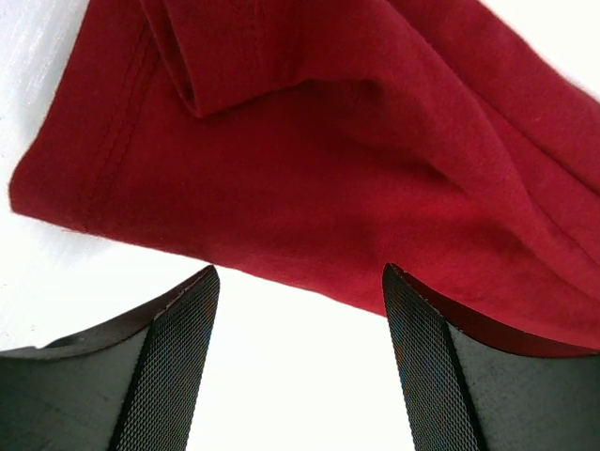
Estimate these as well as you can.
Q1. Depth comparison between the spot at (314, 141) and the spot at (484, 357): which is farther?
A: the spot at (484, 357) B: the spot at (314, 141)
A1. B

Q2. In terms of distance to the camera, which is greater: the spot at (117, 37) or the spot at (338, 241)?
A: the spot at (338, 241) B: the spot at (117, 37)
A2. A

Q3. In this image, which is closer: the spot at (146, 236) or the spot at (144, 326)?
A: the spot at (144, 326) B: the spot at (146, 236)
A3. A

